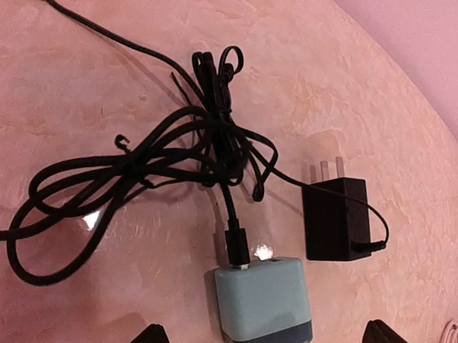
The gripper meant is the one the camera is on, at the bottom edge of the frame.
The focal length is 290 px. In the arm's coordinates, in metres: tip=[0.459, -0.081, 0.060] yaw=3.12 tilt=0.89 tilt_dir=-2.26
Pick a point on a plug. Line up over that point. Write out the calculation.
Plug: at (265, 315)
Spot straight below the gripper: (202, 315)
Offset right in the image: about 0.019 m
Offset up in the image: about 0.002 m
Image right, in the arm's axes = (cos(yaw), sin(yaw)) = (cos(3.12), sin(3.12)) = (-1.000, 0.022)
Image up, in the arm's axes = (-sin(yaw), cos(yaw)) = (-0.022, -1.000)
Move = offset right * image right + offset up * image up = 0.019 * (-1.000, 0.022) + 0.002 * (-0.022, -1.000) = (-0.019, -0.002) m
New position = tip + move = (0.459, -0.081) + (-0.019, -0.002) = (0.440, -0.083) m
Distance to move = sqrt((-0.019)^2 + (-0.002)^2) = 0.019 m
Lined up already (within 0.02 m)? 0.019 < 0.02, so yes
